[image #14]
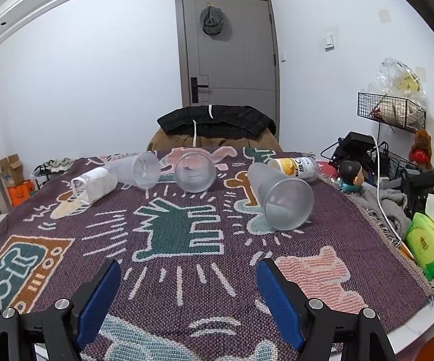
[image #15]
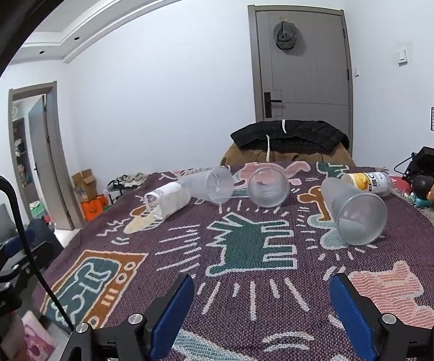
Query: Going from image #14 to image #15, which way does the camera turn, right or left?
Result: left
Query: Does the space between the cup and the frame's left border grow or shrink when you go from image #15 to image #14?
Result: shrink
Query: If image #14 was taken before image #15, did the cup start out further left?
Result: yes
